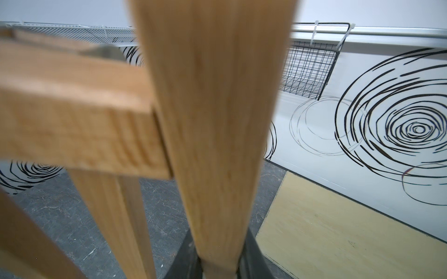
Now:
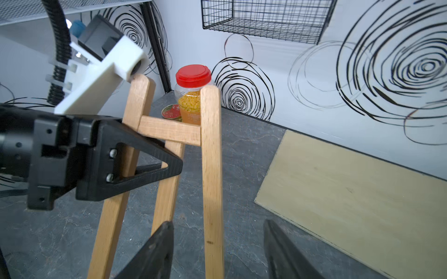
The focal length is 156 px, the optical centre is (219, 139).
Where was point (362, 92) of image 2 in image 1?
[359, 144]
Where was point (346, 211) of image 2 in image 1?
[349, 268]
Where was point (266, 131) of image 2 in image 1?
[266, 170]
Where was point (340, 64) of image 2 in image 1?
[338, 117]
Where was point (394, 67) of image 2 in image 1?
[387, 126]
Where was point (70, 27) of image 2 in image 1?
moved
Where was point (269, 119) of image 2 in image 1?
[270, 158]
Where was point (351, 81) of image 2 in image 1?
[349, 133]
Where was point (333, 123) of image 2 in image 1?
[333, 170]
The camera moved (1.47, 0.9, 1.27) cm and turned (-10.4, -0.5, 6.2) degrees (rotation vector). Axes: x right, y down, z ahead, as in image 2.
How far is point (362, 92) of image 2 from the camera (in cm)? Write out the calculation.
Same point in image 1: (359, 144)
Lens distortion: small
With the camera's turn undone = (359, 144) rotated by (10.4, 0.5, -6.2) degrees = (362, 100)
Disparity in y = 100 - 92 = 8 px, too small to triangulate
Depth by eye ≈ 43.8 cm
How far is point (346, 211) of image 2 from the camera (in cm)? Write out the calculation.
Same point in image 1: (349, 268)
Lens distortion: small, but non-square pixels can throw off triangulation
Depth by eye ≈ 36.4 cm
